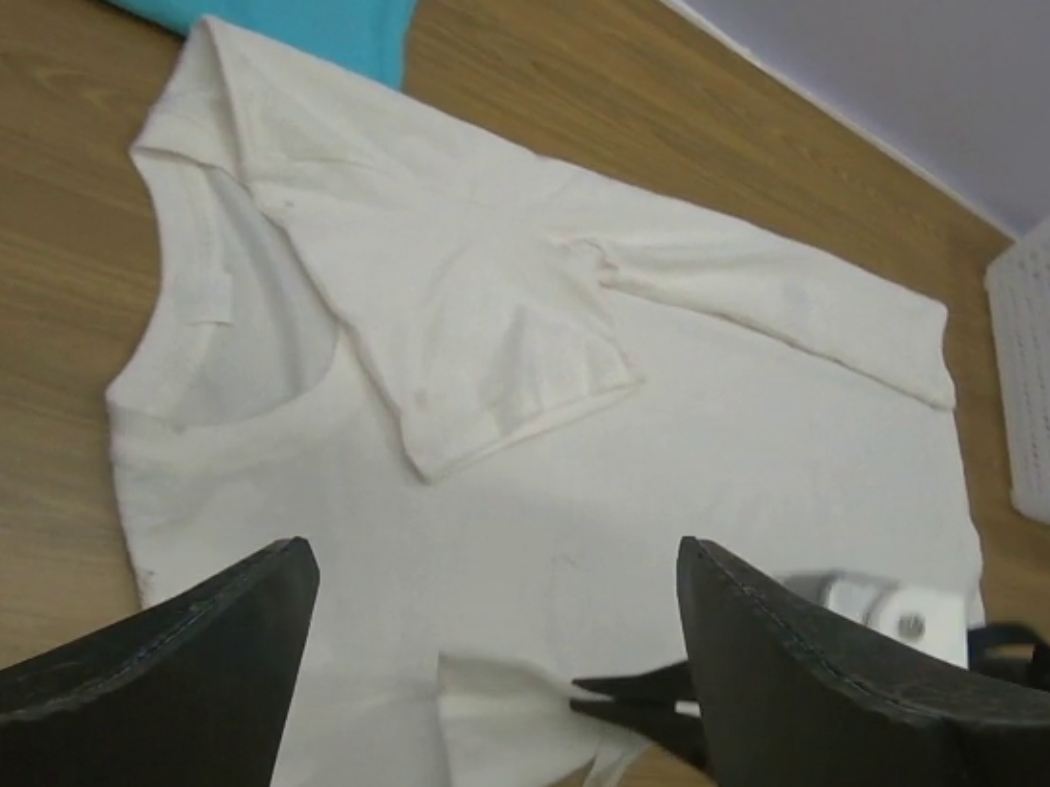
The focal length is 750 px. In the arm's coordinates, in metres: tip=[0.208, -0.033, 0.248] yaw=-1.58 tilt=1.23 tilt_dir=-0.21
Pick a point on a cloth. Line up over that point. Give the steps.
Cloth: pixel (407, 295)
Going straight down, the gripper lands at: (269, 635)
Offset right in the image: about 0.058 m
Offset up in the image: about 0.193 m
Image right, in the arm's axes = (cos(yaw), sin(yaw)) = (cos(-1.58), sin(-1.58)) = (-0.009, -1.000)
Image up, in the arm's axes = (-sin(yaw), cos(yaw)) = (1.000, -0.009)
Move = offset right * image right + offset up * image up = 0.058 * (-0.009, -1.000) + 0.193 * (1.000, -0.009) = (0.192, -0.060) m
Target = tip + move = (0.208, -0.033) + (0.192, -0.060) = (0.400, -0.093) m
Distance to move = sqrt(0.192^2 + (-0.060)^2) = 0.201 m
Lined up already (within 0.02 m)? 0.201 >= 0.02, so no
